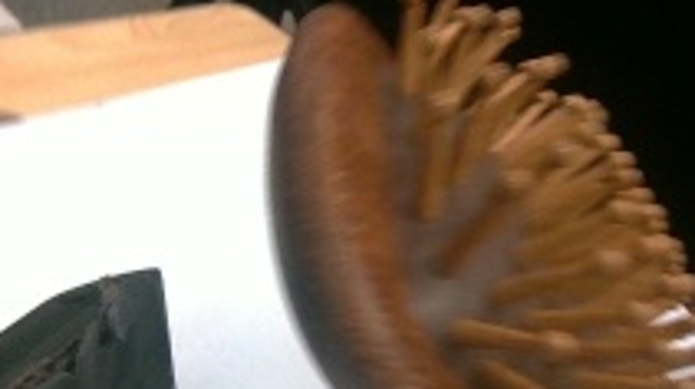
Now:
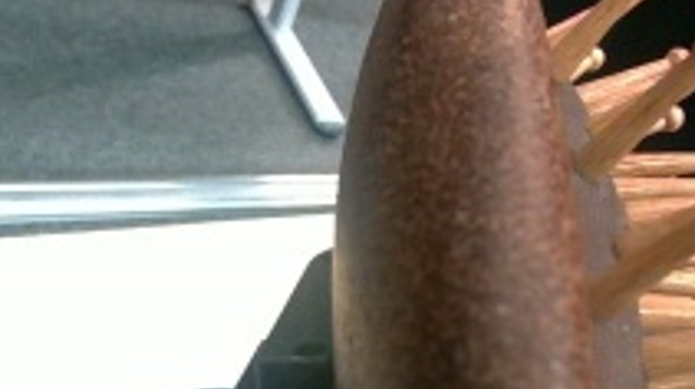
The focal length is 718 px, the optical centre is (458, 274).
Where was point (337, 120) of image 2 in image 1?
[13, 27]
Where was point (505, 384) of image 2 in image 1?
moved
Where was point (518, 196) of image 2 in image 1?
moved
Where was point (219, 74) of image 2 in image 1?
out of view
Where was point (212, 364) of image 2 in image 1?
out of view
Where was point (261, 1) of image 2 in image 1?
out of view
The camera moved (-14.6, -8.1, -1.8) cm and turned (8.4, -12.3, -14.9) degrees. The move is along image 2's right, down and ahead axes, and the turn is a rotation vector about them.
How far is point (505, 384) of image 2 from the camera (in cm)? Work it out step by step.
Same point in image 1: it moved, so can't triangulate
Depth by eye ~ 5.8 cm
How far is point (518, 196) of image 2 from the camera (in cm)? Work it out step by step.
Same point in image 1: it moved, so can't triangulate
Depth by eye ~ 6.3 cm
